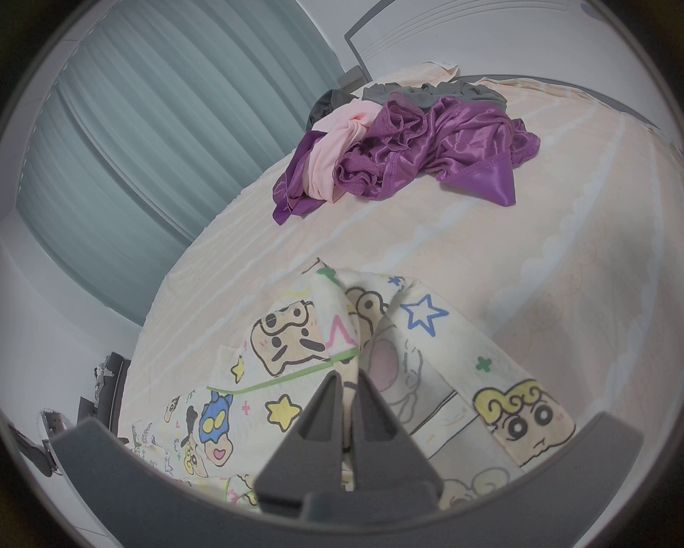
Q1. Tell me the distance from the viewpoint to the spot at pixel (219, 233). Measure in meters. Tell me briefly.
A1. Roughly 0.572 m from the viewpoint.

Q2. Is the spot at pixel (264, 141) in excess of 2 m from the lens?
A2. no

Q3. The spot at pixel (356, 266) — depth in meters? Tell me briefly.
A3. About 0.154 m.

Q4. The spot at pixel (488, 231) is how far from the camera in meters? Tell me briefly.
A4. Somewhere near 0.109 m.

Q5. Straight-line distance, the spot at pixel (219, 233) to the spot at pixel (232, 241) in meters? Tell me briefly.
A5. Around 0.246 m, point to point.

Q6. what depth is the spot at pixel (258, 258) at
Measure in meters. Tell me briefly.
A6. Looks like 0.260 m.

